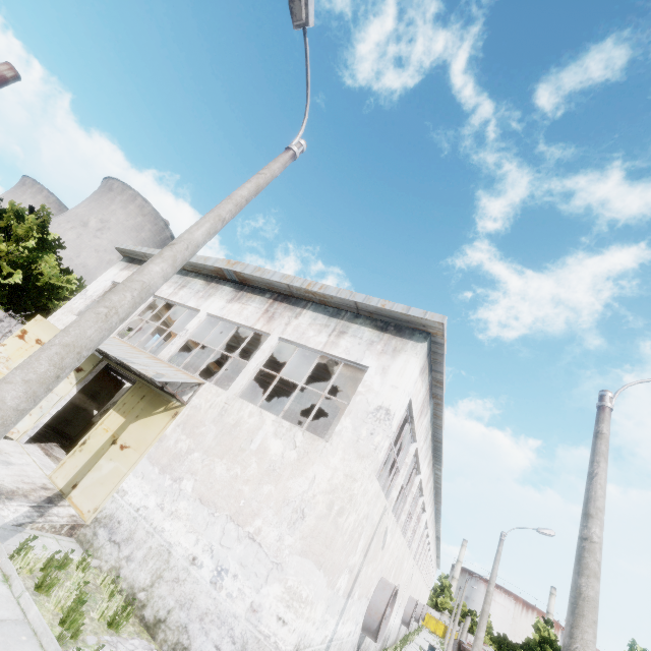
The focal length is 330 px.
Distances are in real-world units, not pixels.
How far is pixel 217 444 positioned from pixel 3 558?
4.67 m

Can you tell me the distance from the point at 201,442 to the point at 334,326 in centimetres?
569

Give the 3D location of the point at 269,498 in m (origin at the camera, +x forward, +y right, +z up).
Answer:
(8.34, -1.45, -4.45)

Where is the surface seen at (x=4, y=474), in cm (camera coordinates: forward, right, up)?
(954, -940, -437)

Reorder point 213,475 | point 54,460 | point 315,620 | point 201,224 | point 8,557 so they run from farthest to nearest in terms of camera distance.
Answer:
point 54,460, point 213,475, point 315,620, point 8,557, point 201,224

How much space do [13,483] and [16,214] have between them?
59.9ft

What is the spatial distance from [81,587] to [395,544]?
39.2ft

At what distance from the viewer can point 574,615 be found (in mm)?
5227

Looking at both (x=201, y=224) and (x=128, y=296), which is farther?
(x=201, y=224)

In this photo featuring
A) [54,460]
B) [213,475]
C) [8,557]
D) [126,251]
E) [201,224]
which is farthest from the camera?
[126,251]

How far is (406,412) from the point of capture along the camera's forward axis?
1090 centimetres

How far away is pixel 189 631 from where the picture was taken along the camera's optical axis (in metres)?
6.98

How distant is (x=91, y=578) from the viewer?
7164 millimetres

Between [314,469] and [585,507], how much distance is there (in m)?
5.71

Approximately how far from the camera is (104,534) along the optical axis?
8844 mm

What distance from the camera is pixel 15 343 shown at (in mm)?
12391

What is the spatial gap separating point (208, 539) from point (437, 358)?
8592 millimetres

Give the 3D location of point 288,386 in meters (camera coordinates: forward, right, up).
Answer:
(23.47, -2.68, -4.36)

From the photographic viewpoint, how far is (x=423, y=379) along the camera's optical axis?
11203 millimetres

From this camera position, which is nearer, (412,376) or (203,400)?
(412,376)

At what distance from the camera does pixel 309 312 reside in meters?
12.4

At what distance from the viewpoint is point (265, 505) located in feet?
27.1

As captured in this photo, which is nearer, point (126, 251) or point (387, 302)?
point (387, 302)
